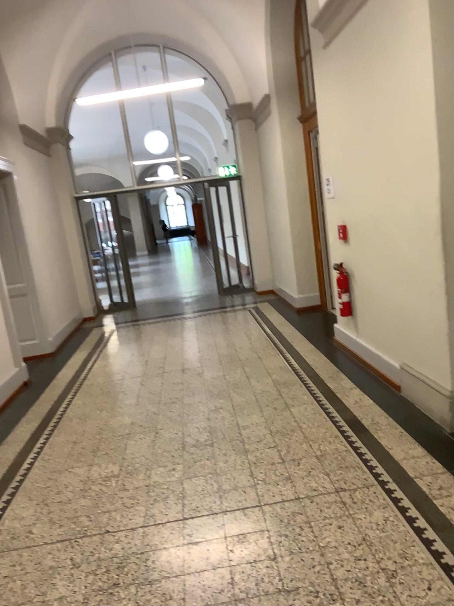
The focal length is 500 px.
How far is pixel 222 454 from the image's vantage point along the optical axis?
10.4 feet

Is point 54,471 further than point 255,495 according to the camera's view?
Yes

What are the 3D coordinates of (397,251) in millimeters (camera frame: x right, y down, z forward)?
(1177, -349, 3488)

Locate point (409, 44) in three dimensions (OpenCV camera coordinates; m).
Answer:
(1.06, -1.49, 2.93)

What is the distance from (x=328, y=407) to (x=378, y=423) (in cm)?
47

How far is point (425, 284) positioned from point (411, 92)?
1.15 meters

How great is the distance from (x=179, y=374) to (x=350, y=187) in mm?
2361

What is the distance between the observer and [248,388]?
4336 mm

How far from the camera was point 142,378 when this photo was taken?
16.2 ft

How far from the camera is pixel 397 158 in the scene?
3.27 meters

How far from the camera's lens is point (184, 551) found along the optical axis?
7.56 ft

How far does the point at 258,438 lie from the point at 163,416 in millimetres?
923

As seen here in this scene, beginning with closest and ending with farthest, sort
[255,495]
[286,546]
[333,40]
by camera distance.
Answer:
[286,546]
[255,495]
[333,40]

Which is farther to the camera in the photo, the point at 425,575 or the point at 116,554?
the point at 116,554

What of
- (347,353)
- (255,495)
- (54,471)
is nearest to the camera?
(255,495)

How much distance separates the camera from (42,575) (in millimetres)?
2285

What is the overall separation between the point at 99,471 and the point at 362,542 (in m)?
1.70

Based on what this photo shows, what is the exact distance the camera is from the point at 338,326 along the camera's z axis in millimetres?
4957

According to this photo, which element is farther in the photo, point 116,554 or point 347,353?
point 347,353

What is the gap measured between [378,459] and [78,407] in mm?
2651

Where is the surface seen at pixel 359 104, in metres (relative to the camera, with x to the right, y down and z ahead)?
(0.99, -1.48, 3.78)

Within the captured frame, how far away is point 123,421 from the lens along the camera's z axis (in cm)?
394

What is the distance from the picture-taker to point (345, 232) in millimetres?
4543
